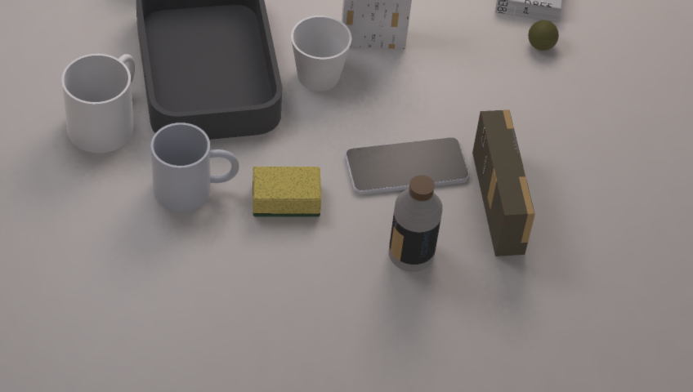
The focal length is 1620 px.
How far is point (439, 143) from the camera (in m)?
2.15
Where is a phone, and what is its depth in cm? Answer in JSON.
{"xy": [405, 164], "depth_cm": 211.9}
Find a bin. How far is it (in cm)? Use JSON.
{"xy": [210, 65], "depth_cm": 221.5}
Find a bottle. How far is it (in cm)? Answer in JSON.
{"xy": [415, 225], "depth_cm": 194.8}
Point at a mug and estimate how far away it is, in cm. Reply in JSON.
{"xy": [187, 179], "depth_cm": 201.0}
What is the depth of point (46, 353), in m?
1.91
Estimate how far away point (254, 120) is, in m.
2.12
